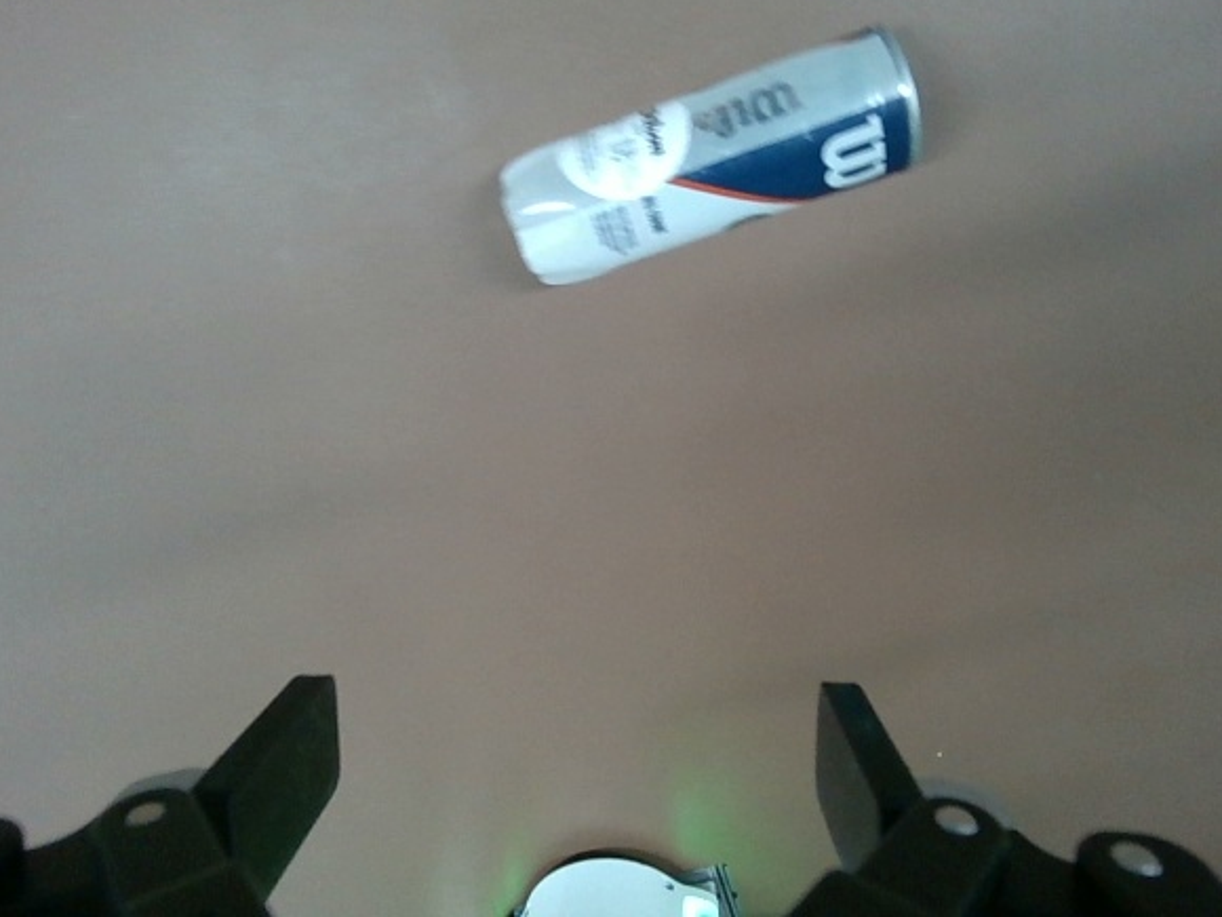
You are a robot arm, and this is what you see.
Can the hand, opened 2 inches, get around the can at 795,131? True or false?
False.
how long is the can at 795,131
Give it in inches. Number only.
8.3
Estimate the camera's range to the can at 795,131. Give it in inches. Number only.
15.9
